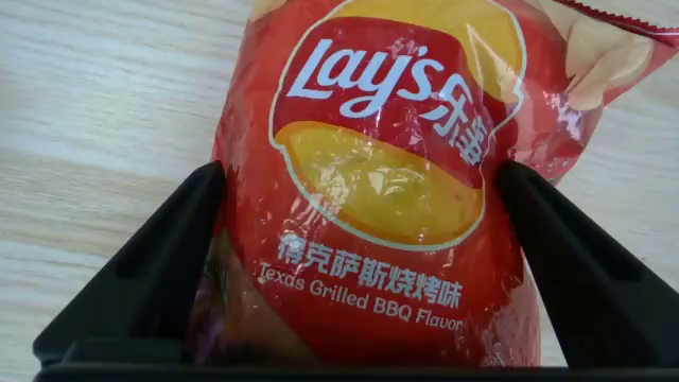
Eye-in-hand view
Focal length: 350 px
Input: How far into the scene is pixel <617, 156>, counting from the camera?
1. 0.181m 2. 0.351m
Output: 1.
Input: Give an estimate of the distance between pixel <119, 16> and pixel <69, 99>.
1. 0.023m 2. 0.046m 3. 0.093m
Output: 2.
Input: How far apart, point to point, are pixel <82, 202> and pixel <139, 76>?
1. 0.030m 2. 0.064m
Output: 2.
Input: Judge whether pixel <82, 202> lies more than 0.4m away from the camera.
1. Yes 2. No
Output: 2.
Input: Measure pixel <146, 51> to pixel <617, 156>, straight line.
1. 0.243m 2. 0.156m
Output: 1.
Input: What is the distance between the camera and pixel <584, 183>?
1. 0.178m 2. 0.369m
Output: 1.
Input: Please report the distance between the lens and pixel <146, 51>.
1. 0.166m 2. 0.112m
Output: 1.
